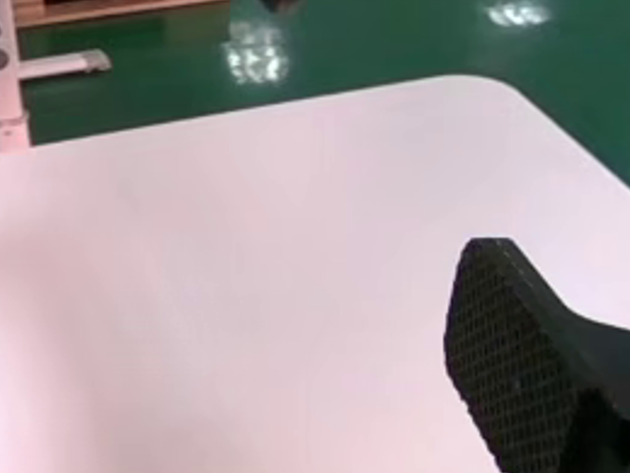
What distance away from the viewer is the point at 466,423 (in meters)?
0.64

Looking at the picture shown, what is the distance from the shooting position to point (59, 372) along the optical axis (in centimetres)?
62.6

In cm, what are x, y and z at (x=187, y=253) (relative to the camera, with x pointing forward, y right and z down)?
(73.5, -9.0, 1.2)

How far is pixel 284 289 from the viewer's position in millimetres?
713

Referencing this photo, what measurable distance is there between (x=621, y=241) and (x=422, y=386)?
0.21 metres

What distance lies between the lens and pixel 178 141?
0.85 m

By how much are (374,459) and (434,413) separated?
54 mm

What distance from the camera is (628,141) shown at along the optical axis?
2162 millimetres

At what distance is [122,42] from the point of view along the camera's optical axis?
7.978 ft

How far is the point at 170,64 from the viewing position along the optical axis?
7.715ft

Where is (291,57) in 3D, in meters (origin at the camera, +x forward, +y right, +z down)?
(2.391, -0.060, -0.399)

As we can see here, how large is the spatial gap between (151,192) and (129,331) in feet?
0.51

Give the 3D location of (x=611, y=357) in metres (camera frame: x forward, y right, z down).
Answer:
(0.127, 0.031, 0.013)

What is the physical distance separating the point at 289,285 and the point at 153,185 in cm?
14.9

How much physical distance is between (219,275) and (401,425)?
16.5 cm

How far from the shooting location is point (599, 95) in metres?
2.29

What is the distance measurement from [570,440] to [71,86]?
87.95 inches

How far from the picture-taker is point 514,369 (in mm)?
140
